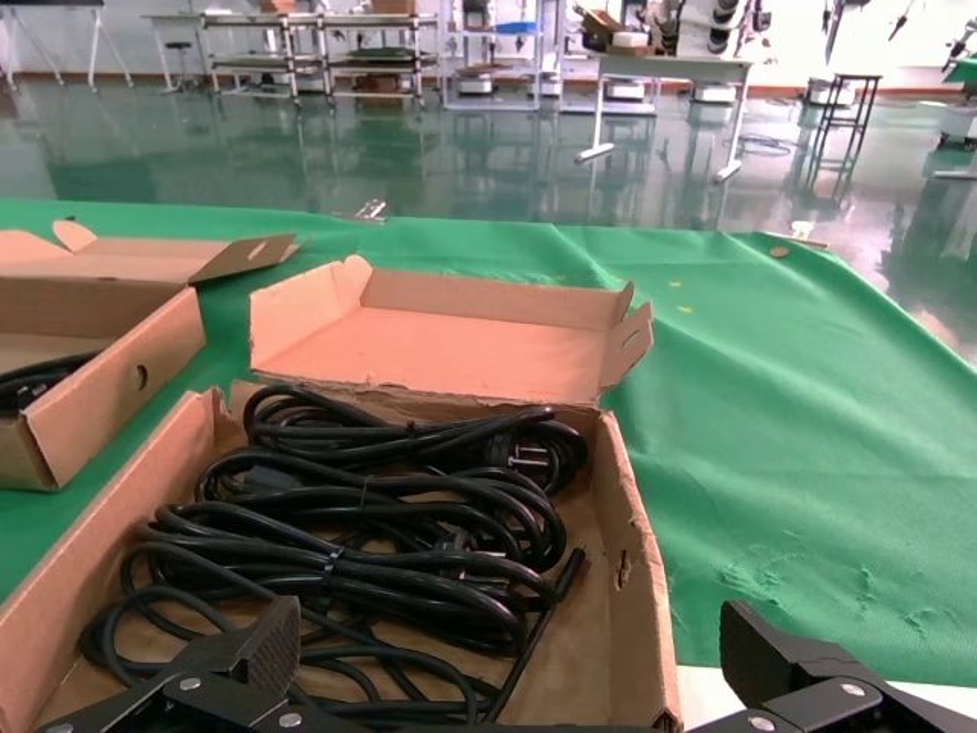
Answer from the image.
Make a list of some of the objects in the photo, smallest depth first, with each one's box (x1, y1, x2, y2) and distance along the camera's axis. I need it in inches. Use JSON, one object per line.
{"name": "black power cable", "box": [81, 386, 586, 730], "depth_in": 11.3}
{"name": "green tablecloth", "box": [0, 202, 977, 686], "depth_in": 14.4}
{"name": "black power cable", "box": [0, 351, 99, 415], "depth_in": 14.7}
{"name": "open cardboard box", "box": [0, 257, 681, 733], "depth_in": 18.0}
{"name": "open cardboard box", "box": [0, 221, 295, 490], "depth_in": 18.5}
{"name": "white folding table", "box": [576, 53, 753, 182], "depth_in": 107.1}
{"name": "open cardboard box", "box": [582, 8, 624, 46], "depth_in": 114.0}
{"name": "black stool", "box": [814, 73, 882, 159], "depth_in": 153.5}
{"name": "metal shelf rack", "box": [554, 0, 661, 116], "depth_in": 176.3}
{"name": "metal shelf rack", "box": [437, 0, 545, 111], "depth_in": 182.1}
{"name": "black stool", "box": [165, 41, 197, 92], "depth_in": 204.9}

